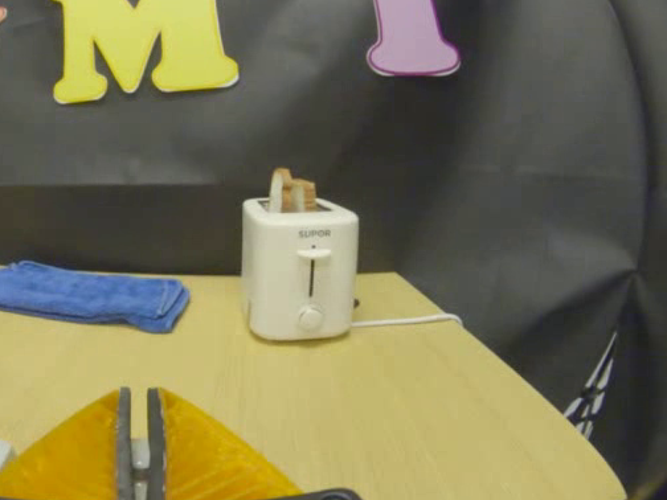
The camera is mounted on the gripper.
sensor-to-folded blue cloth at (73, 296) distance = 49.0 cm
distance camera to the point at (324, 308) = 47.4 cm
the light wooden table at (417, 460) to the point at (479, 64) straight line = 60.9 cm
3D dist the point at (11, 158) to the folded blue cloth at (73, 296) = 37.6 cm
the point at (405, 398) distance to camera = 37.5 cm
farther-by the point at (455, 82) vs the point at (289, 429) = 28.9 cm
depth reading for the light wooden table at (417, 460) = 28.2 cm
